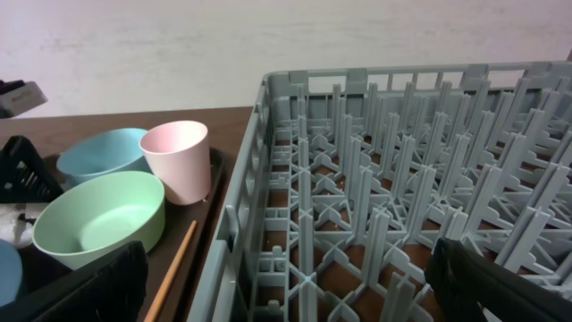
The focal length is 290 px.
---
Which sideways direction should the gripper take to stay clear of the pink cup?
right

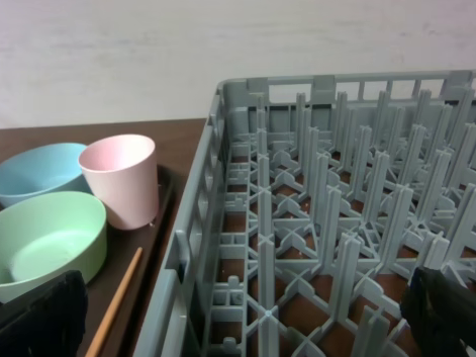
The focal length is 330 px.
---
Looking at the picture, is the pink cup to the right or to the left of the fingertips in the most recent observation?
left

